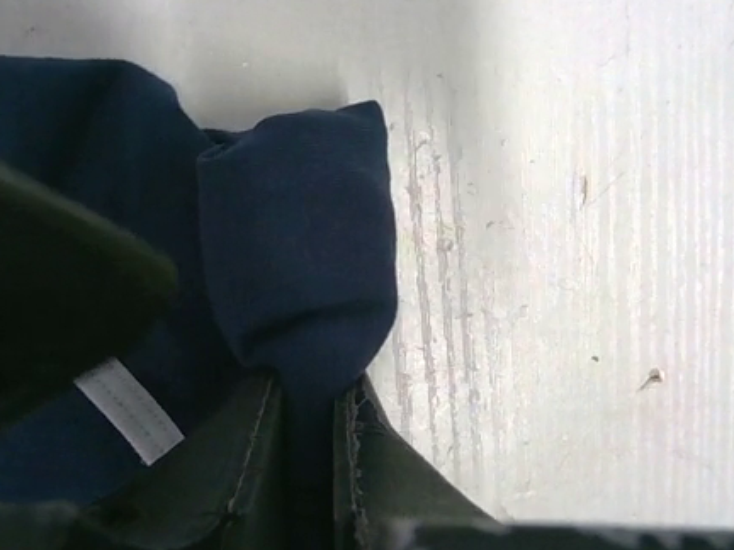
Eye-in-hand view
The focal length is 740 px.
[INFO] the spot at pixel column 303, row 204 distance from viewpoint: 122 mm
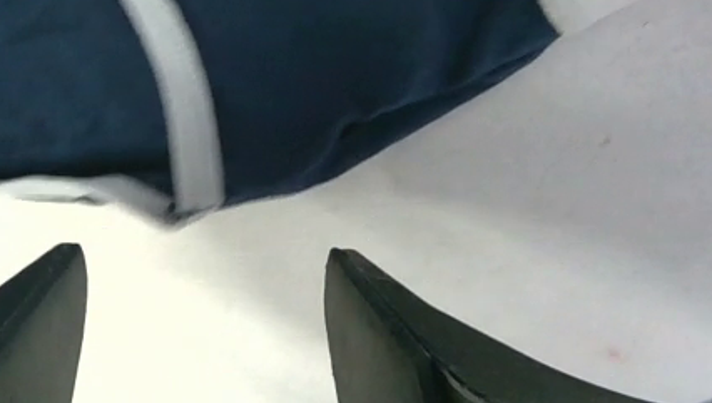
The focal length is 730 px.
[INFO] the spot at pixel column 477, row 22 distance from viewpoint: 142 mm
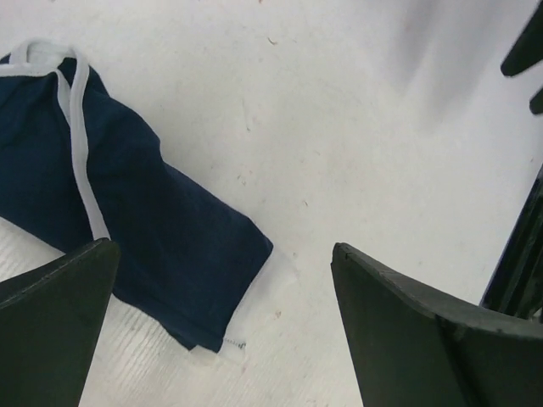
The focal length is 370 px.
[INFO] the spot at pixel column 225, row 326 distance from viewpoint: 224 mm
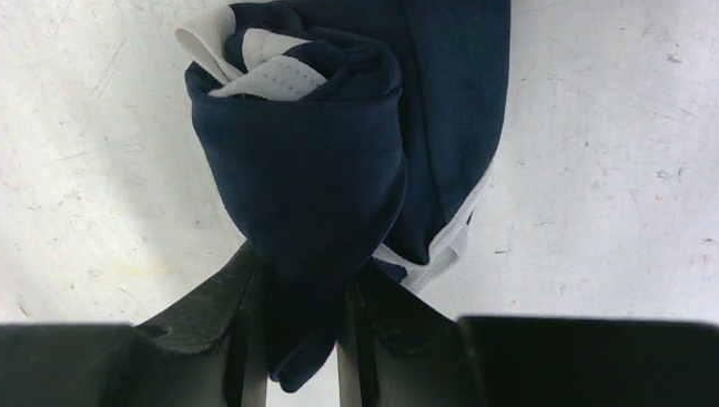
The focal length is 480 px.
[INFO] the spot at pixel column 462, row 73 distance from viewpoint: 115 mm
